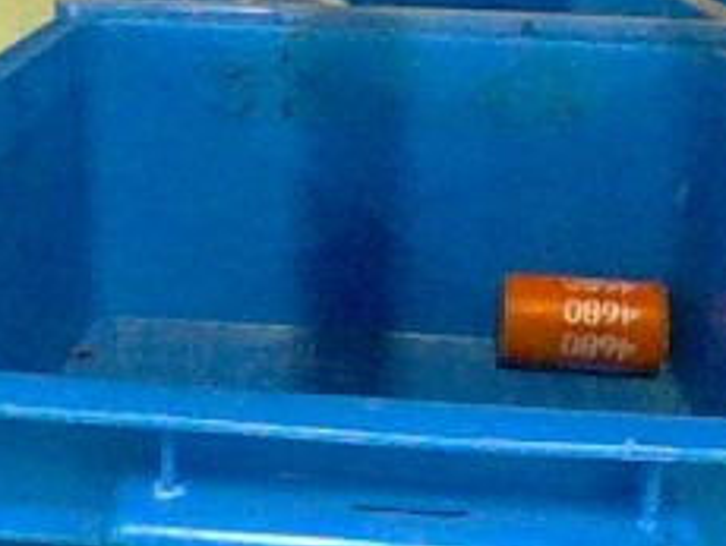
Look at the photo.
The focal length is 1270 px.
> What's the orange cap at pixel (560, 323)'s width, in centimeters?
Something like 4.4 cm.
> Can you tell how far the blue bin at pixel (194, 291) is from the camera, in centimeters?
It's roughly 65.4 cm from the lens.
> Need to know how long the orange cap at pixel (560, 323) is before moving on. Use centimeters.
Around 7.9 cm long.
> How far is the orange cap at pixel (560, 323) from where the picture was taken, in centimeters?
60.1 cm, roughly.
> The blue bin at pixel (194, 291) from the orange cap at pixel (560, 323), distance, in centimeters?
They're about 18.5 cm apart.
